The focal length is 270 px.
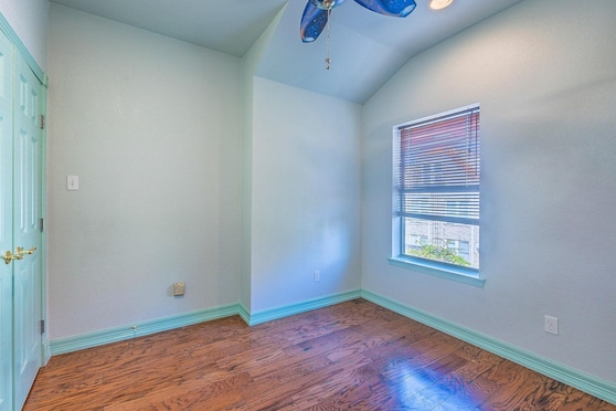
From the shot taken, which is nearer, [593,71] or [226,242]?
[593,71]

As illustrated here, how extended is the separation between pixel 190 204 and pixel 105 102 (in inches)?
42.9

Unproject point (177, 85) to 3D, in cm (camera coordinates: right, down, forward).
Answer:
(-123, -112, 242)

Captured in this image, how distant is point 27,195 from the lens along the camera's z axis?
5.06ft

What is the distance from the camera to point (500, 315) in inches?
88.8

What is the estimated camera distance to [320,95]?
299 cm

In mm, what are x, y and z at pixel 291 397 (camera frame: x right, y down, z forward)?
(-108, 1187, 1704)

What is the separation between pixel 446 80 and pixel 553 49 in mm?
721

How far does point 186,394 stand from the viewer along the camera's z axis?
1671 mm

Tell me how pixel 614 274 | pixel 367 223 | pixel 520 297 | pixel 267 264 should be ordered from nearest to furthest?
pixel 614 274 → pixel 520 297 → pixel 267 264 → pixel 367 223

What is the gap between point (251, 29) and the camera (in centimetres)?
232

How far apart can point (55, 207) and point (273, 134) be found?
74.2 inches

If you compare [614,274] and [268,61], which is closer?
[614,274]

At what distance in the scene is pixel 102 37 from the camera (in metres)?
2.07

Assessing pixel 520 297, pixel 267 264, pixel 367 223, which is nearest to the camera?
pixel 520 297

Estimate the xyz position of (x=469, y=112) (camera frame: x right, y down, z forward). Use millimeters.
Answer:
(1427, -834, 2482)

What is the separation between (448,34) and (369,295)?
2.78m

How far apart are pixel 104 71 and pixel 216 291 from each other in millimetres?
2195

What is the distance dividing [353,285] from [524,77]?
8.32ft

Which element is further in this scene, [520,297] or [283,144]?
[283,144]

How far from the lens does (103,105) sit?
82.3 inches

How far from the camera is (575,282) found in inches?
75.1

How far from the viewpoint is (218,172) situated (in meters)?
2.67
